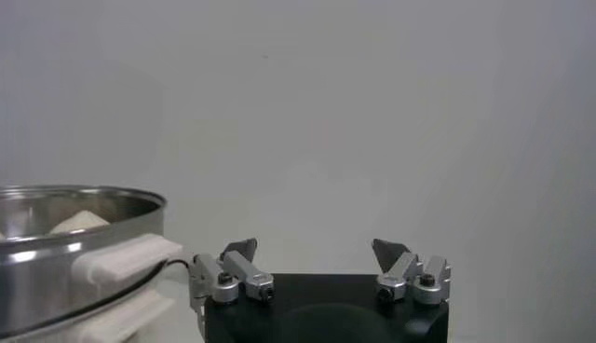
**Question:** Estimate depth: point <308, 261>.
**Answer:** 573 millimetres

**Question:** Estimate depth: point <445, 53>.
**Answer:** 484 millimetres

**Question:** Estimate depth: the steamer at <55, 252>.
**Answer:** 237 millimetres

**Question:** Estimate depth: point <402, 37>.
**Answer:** 502 millimetres

